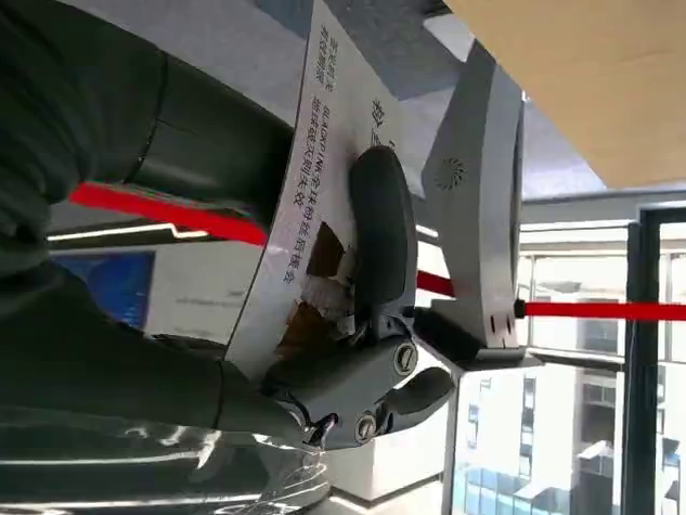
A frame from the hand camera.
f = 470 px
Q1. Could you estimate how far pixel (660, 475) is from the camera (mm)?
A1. 2836

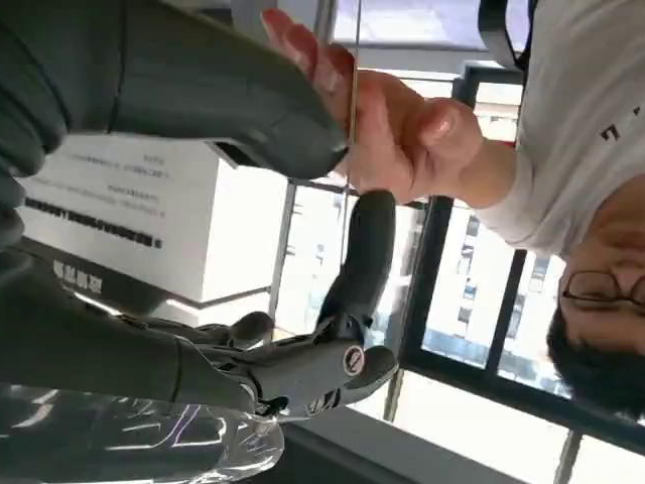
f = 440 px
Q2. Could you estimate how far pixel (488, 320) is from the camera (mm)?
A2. 3391

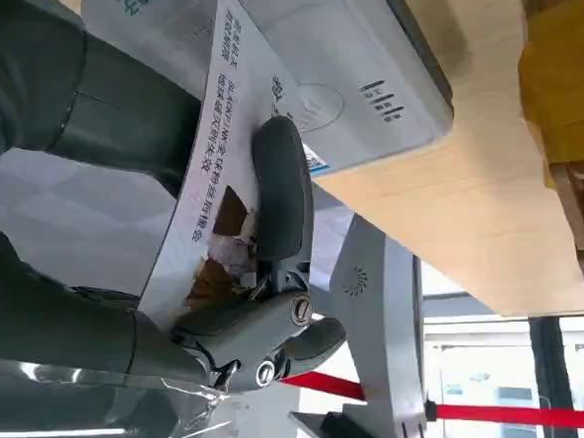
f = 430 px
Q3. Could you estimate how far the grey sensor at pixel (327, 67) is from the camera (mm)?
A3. 142

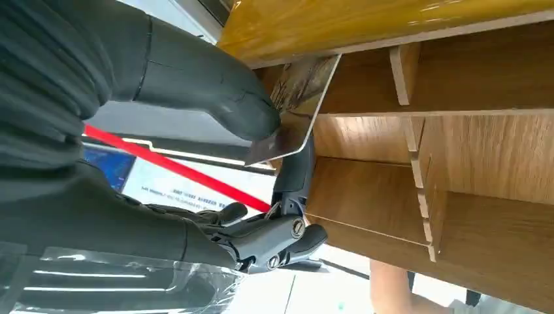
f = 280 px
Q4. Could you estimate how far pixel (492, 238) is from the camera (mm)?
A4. 207

